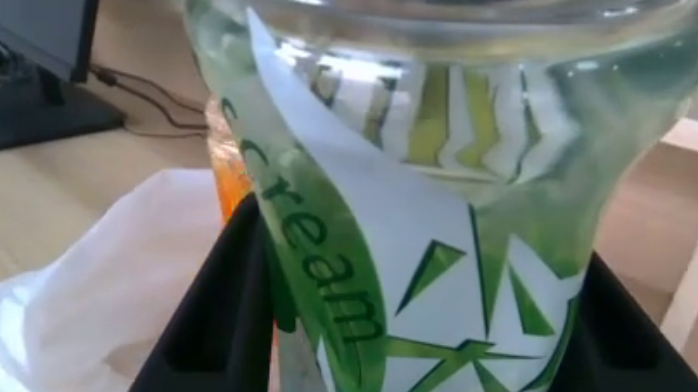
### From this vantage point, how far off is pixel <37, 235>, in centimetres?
roughly 50.8 centimetres

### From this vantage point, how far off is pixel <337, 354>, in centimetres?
roughly 8.5 centimetres

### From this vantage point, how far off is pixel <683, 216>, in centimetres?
roughly 45.9 centimetres

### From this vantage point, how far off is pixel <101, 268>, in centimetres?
roughly 33.7 centimetres

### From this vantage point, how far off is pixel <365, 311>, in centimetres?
roughly 7.9 centimetres

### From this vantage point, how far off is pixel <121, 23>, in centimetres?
roughly 90.0 centimetres

